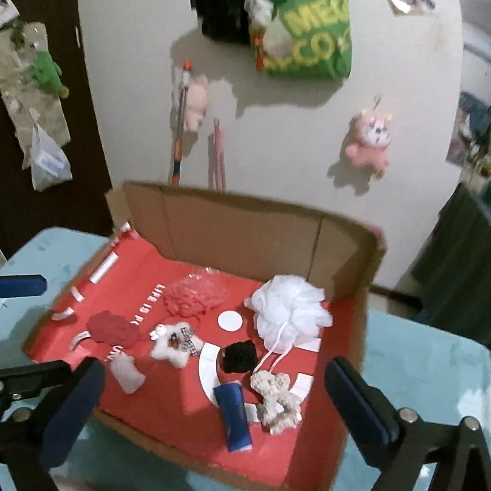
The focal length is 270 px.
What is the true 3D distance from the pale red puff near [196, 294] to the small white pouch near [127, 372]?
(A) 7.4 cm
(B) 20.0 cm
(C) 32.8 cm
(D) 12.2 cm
(D) 12.2 cm
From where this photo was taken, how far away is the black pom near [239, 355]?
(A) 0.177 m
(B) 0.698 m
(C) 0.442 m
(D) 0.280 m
(D) 0.280 m
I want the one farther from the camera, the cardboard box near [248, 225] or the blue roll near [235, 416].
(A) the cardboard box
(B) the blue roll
(A) the cardboard box
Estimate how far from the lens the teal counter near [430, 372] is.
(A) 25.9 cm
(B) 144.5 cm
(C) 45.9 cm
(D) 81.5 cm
(A) 25.9 cm
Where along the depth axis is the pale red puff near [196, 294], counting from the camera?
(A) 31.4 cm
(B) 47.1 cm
(A) 31.4 cm
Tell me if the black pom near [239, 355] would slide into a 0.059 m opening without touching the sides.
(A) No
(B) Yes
(B) Yes
